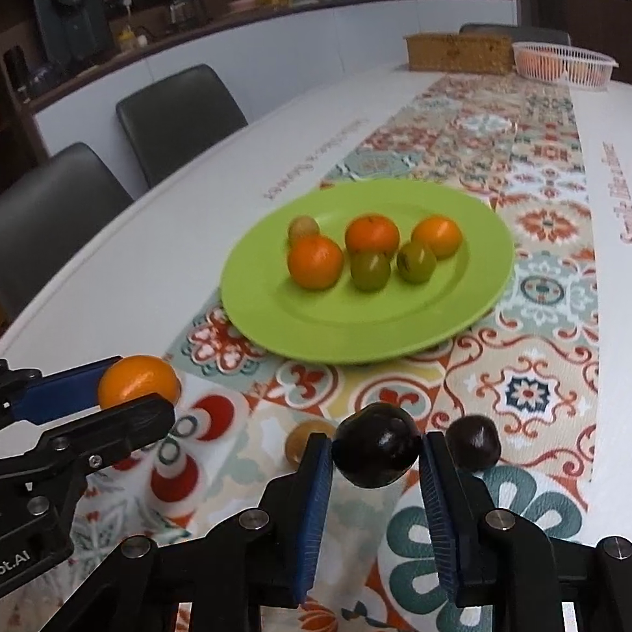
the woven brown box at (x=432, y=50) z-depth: 80.0 cm.
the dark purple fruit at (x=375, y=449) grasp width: 2.8 cm.
